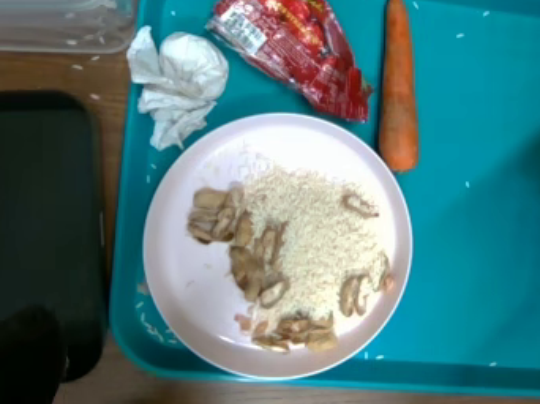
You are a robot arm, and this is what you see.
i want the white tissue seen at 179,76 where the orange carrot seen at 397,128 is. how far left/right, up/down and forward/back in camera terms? Right: 14.5cm, down: 3.3cm, forward: 2.4cm.
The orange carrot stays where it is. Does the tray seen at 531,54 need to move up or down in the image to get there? Down.
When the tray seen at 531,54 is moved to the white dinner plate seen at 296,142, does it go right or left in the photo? Left.
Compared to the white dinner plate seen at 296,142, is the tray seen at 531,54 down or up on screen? Up.
